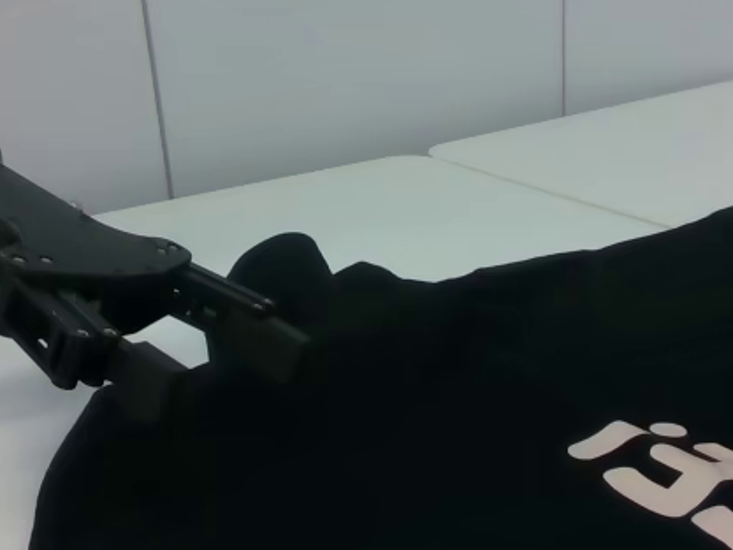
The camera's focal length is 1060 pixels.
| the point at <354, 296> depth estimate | 56.3 cm |
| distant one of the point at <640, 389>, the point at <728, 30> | The point at <728, 30> |
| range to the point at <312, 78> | 90.2 cm |
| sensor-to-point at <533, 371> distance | 47.8 cm |
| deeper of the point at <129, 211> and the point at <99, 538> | The point at <129, 211> |
